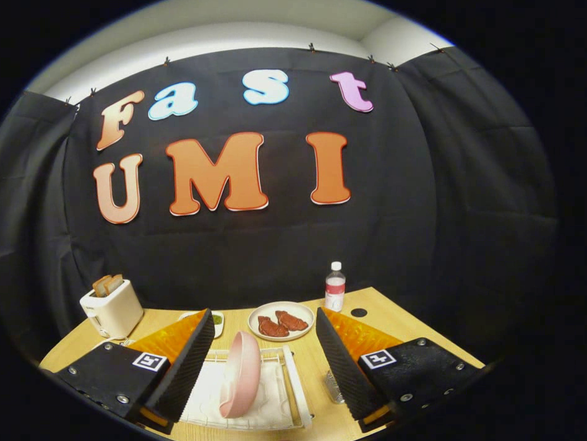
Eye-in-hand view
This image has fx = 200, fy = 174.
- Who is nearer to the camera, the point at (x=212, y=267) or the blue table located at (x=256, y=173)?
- This photo doesn't show any blue table.
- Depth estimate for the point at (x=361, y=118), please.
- Estimated at 696 mm.
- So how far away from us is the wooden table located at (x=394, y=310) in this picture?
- Maybe 528 mm.
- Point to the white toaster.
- (x=111, y=306)
